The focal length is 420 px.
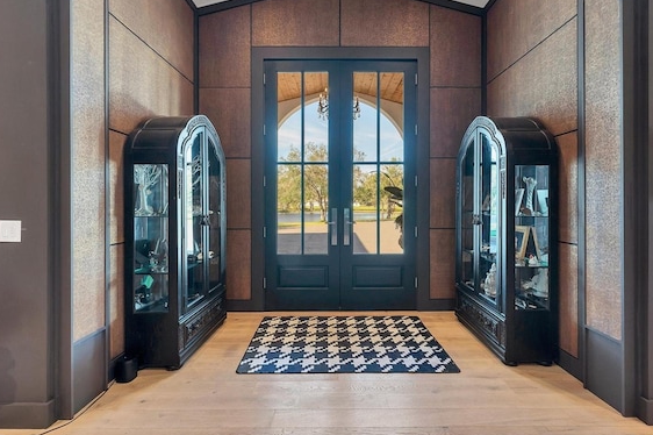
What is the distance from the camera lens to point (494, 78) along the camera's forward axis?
465 centimetres

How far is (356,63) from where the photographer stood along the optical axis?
4943 millimetres

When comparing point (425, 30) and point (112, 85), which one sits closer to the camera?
point (112, 85)

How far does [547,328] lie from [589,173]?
1.30m

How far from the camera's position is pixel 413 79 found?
496cm

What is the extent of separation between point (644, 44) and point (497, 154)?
4.23 feet

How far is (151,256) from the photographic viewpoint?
11.4 ft

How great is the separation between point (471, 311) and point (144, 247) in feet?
10.2

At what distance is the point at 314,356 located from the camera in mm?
3572

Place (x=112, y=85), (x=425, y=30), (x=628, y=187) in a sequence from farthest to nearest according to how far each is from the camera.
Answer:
(x=425, y=30)
(x=112, y=85)
(x=628, y=187)

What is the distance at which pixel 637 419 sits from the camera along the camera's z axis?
2517 millimetres

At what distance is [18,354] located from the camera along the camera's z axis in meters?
2.55

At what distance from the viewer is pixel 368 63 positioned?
495 cm

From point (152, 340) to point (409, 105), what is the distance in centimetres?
366

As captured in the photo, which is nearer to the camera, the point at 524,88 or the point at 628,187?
the point at 628,187

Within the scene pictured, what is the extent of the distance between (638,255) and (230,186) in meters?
3.97

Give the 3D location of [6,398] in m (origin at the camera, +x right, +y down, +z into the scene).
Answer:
(-1.86, 1.05, 2.54)

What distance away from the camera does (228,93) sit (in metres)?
4.98

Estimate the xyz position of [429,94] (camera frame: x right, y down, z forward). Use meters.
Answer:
(1.22, -1.46, 4.94)

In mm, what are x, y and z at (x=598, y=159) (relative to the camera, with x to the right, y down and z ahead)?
(1842, -389, 2784)

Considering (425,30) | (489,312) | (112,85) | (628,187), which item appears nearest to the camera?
(628,187)

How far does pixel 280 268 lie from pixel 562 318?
2997 millimetres

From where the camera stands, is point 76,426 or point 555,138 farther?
point 555,138
